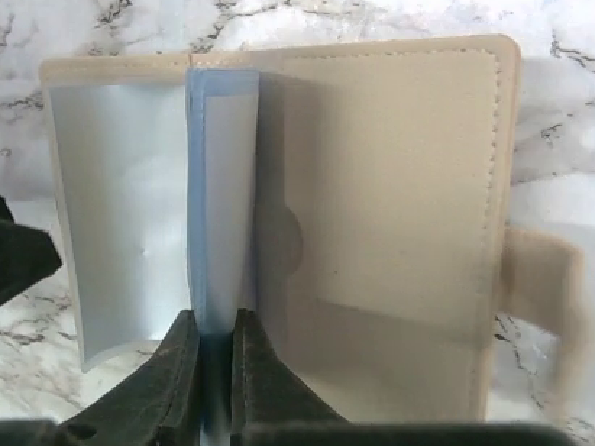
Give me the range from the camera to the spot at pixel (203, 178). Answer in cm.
~15.5 cm.

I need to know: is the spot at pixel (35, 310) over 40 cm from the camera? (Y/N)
N.

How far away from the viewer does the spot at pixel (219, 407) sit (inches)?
~5.1 in.

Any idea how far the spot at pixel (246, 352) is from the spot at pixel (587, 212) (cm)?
~9.7 cm.

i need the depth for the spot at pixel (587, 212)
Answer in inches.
~5.9 in.

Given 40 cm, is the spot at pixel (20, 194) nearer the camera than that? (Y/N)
Y.

